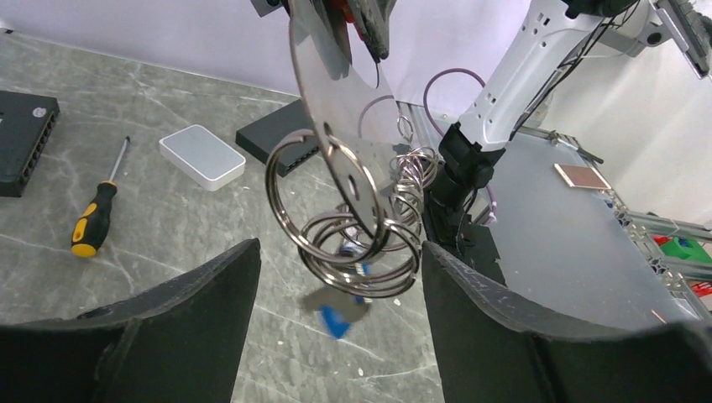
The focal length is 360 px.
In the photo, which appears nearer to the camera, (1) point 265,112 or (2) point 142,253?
(2) point 142,253

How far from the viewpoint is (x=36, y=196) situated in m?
0.414

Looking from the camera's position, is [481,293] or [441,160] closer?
[481,293]

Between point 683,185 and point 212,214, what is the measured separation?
1.966 meters

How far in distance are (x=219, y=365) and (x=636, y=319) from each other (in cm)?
73.0

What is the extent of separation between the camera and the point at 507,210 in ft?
2.241

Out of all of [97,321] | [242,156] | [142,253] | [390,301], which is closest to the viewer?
[97,321]

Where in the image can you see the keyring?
(353,227)

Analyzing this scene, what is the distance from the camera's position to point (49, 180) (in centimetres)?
43.2

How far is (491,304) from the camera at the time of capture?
0.267 ft

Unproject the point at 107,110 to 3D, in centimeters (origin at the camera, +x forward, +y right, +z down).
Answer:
(53.3, -36.9, -13.9)

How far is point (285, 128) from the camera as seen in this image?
60.0cm

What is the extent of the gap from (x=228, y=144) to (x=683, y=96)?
1470 millimetres

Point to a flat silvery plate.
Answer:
[336, 108]

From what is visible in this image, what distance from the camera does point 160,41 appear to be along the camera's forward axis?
0.658 meters

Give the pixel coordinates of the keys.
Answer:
[336, 319]

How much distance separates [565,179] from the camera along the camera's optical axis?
0.829 metres

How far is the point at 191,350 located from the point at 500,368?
0.068 m

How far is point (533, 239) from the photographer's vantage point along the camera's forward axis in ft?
2.142

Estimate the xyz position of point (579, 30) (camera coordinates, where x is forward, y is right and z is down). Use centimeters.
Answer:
(38.5, 24.1, -18.6)
